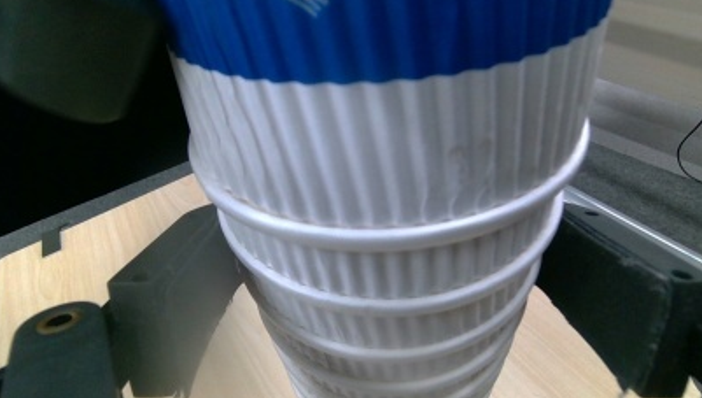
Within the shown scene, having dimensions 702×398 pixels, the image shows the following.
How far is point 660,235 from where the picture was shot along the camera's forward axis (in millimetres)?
1141

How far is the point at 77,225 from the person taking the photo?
49.4 centimetres

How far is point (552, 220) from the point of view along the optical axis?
0.067 metres

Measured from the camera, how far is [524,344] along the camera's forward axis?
324 millimetres

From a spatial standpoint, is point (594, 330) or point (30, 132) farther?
point (30, 132)

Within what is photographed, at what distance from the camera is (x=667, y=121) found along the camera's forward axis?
1.368m

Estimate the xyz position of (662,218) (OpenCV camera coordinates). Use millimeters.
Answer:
(984, 61, 1191)

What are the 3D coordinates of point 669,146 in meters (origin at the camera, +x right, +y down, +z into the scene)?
(1.172, -0.194, 1.387)

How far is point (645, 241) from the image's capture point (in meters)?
0.074

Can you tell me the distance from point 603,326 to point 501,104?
0.056 metres

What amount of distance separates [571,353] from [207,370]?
31.2 cm

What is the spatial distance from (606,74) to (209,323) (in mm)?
1844

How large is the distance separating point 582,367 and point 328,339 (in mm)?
324

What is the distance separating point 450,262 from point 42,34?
0.059 m

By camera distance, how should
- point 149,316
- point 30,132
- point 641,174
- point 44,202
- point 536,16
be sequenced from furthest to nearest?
point 641,174 → point 44,202 → point 30,132 → point 149,316 → point 536,16

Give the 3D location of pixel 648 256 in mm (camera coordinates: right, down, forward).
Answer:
(54, 10, 68)

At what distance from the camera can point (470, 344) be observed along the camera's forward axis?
0.232 feet

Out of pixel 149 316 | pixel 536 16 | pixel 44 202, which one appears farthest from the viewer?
pixel 44 202

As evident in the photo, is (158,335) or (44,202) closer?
(158,335)

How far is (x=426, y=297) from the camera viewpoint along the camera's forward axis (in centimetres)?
6.0

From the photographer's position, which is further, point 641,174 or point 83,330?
point 641,174

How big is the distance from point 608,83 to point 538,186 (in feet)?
6.002

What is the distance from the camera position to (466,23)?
0.127ft
